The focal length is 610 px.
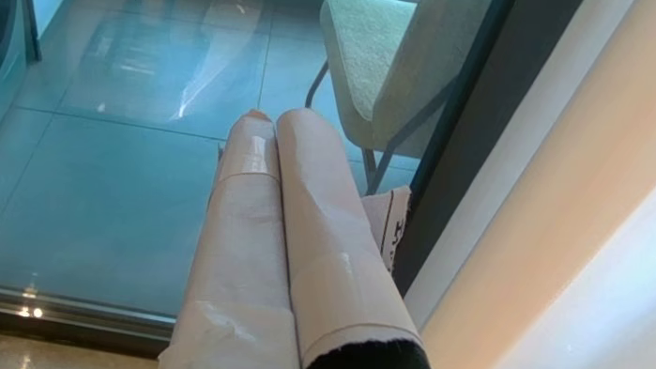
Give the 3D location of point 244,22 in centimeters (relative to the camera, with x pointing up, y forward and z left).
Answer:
(20.5, 74.8, 10.5)

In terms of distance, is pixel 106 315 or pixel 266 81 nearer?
pixel 266 81

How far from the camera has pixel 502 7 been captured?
691 mm

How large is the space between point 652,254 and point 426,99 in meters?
0.307

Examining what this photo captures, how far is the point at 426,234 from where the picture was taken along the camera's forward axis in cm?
92.2

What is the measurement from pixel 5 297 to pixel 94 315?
7.70 inches

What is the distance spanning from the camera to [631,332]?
0.754 m

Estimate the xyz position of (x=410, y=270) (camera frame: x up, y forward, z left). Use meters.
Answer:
(-0.137, 0.987, -0.128)

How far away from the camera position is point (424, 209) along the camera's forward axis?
2.938ft

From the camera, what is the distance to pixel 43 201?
3.265ft

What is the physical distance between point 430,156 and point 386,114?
85 millimetres

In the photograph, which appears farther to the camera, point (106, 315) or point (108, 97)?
point (106, 315)

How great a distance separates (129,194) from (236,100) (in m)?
0.288

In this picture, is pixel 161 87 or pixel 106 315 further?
pixel 106 315

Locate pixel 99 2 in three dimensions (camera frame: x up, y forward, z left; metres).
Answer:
(0.234, 0.730, 0.290)

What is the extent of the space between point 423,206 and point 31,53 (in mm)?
596

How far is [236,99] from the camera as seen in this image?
83.4 centimetres

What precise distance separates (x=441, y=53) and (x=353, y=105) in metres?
0.135

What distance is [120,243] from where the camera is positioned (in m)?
1.070

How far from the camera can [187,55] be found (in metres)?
0.786

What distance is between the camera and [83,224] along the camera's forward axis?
103.9 cm
